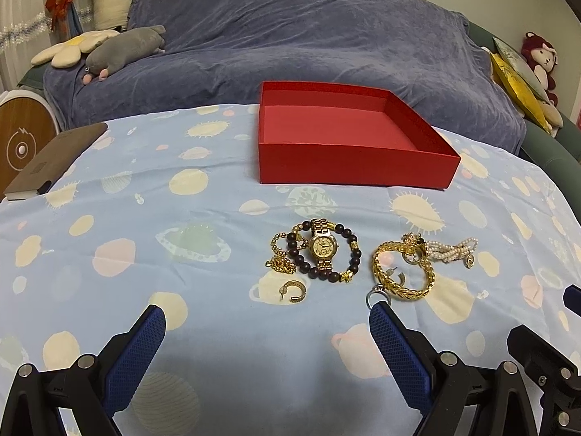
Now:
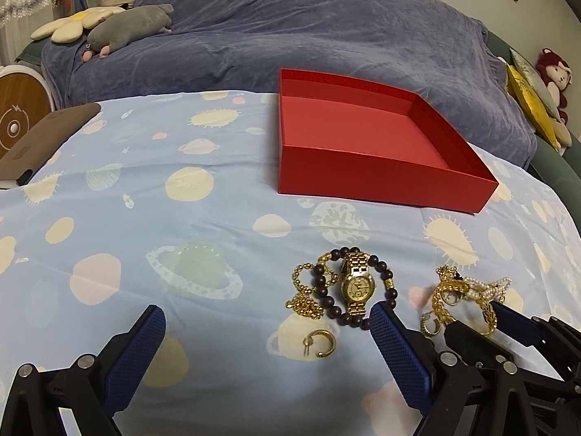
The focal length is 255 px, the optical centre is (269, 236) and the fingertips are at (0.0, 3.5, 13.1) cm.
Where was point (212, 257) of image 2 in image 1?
[206, 233]
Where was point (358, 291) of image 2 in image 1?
[323, 250]
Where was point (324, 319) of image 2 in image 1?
[296, 273]
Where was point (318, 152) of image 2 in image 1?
[291, 146]
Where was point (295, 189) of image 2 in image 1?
[273, 178]
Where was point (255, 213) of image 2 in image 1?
[241, 200]
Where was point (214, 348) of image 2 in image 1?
[208, 298]
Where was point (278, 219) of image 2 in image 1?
[259, 202]
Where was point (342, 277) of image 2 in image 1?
[311, 242]
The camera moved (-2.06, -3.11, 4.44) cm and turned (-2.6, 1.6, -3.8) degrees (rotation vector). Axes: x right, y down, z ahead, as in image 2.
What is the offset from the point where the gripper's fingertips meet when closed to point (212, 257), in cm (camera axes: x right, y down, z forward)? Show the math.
Same point in image 1: (206, 233)
Lens distortion: small
With the camera's turn undone = (206, 233) rotated by (2.6, -1.6, 3.8) degrees = (199, 217)
Parallax in y = 217 - 257 = -40 px
Pixels from centre = 217 - 236 = -19 px
Depth = (focal length * move down - pixels from centre * move ahead) / parallax = (255 * (-3.11) - (-19) * 4.44) / (-40) = (-793.05 - (-84.36)) / (-40) = -708.69 / (-40) = 17.7 cm
Right of the camera = (x - centre x) * depth / focal length = (212 - 269) * 17.7 / 255 = -4.0 cm
Down from the camera = (y - centre y) * depth / focal length = (257 - 236) * 17.7 / 255 = 1.5 cm
Offset = (right, down, depth) - fingertips = (-4.0, 1.5, 17.7) - (0.0, 3.5, 13.1) = (-4.0, -2.0, 4.6) cm
Between the fingers? no
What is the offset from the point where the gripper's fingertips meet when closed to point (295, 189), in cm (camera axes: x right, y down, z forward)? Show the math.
Same point in image 1: (273, 178)
Lens distortion: small
With the camera's turn undone = (273, 178) rotated by (2.6, -1.6, 3.8) degrees = (270, 166)
Parallax in x = 270 - 295 = -25 px
Pixels from centre = 270 - 269 = 1 px
Depth = (focal length * move right - pixels from centre * move ahead) / parallax = (255 * (-2.06) - 1 * 4.44) / (-25) = (-525.3 - 4.44) / (-25) = -529.74 / (-25) = 21.2 cm
Right of the camera = (x - centre x) * depth / focal length = (295 - 269) * 21.2 / 255 = 2.2 cm
Down from the camera = (y - centre y) * depth / focal length = (189 - 236) * 21.2 / 255 = -3.9 cm
Offset = (right, down, depth) - fingertips = (2.2, -3.9, 21.2) - (0.0, 3.5, 13.1) = (2.2, -7.4, 8.1) cm
Between the fingers? no
